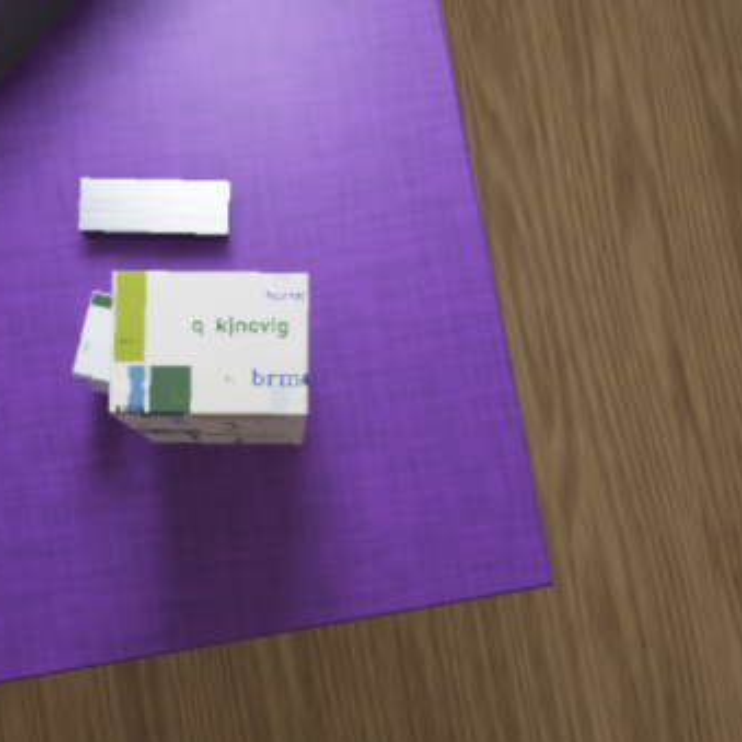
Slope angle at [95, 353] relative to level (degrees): 0
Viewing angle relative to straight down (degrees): 9
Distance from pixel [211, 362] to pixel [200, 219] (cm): 19
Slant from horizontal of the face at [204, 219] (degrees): 1
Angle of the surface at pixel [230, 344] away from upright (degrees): 90
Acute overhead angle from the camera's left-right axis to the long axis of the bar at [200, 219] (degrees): 1
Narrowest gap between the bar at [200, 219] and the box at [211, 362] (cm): 6
